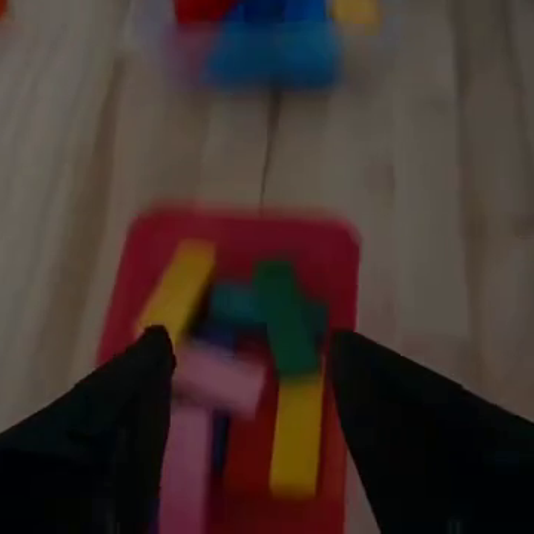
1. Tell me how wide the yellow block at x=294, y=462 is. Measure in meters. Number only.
0.024
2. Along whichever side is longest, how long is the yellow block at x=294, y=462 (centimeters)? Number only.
6.2
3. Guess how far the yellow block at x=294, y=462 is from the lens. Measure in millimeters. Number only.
252
